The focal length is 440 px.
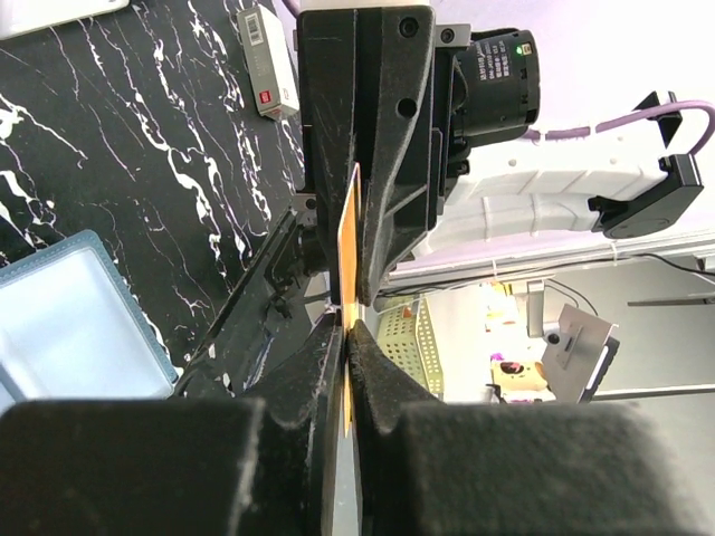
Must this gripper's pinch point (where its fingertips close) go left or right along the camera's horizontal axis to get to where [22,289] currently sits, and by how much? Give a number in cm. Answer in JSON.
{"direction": "left", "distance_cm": 15.4}

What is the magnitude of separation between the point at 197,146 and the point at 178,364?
19.0 centimetres

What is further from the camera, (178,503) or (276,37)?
(276,37)

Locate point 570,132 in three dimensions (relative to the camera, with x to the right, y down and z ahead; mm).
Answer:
(180, -113, 353)

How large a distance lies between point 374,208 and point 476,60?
15.0cm

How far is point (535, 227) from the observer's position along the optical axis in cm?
45.6

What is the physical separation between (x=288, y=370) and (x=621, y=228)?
1.443 feet

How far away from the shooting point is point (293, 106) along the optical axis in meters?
0.539

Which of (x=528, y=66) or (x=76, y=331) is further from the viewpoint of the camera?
(x=528, y=66)

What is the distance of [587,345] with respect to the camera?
827 mm

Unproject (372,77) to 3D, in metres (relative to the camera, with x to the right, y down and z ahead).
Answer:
(0.009, -0.079, 0.178)

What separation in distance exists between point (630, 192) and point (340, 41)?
32.9cm

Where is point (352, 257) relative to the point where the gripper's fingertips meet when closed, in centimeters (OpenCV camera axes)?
(0.3, -2.4, 0.5)

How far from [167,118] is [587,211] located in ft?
1.290

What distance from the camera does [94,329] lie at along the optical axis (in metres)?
0.244

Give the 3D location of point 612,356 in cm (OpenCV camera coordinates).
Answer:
(45.3, 14.8, 74.7)

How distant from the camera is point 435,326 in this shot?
1059mm

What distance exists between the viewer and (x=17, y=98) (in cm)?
23.1

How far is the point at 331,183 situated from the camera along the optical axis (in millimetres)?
167

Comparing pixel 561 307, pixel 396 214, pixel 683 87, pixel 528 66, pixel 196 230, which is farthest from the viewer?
pixel 561 307

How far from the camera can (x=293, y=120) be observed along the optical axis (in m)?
0.621

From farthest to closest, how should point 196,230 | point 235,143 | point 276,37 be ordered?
point 276,37, point 235,143, point 196,230

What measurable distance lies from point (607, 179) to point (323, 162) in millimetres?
302

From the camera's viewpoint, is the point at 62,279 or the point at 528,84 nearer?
the point at 62,279

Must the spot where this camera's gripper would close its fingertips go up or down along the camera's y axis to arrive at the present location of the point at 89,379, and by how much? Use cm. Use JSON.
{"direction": "down", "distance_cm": 4.0}

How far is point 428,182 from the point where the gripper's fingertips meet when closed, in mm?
92

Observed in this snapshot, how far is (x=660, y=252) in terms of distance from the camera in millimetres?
761
